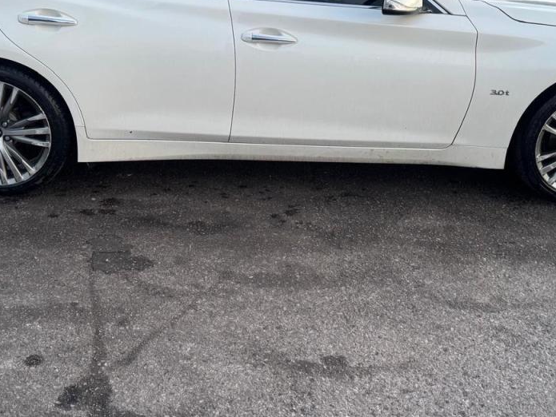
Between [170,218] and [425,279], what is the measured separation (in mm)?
1385

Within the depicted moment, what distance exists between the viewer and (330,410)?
2.70m

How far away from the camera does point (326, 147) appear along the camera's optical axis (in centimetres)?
403

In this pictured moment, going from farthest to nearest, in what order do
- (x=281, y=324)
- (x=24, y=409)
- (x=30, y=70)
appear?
(x=30, y=70), (x=281, y=324), (x=24, y=409)

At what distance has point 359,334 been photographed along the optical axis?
123 inches

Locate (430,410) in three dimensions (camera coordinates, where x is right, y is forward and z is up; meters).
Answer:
(0.54, 2.72, -0.71)

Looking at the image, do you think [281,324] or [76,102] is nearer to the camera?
[281,324]

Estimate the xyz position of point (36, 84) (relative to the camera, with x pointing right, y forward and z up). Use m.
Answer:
(-1.27, 3.89, 0.65)

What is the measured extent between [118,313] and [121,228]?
2.65 ft

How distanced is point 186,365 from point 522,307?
151 cm

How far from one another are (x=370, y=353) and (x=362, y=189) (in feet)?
5.36

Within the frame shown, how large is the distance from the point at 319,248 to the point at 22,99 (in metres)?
1.79

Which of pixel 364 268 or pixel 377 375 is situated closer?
pixel 377 375

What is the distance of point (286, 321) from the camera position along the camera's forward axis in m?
3.18

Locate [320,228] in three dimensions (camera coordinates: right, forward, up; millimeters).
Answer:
(224, 3976, -106)

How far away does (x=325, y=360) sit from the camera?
9.69 ft

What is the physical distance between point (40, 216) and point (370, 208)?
71.1 inches

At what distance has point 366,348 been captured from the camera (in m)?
3.03

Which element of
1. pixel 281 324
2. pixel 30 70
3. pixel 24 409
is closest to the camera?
pixel 24 409

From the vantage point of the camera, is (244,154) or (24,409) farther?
(244,154)

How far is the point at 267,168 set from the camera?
473cm

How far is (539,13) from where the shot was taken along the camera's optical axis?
4047 mm

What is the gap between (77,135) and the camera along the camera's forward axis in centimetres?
401
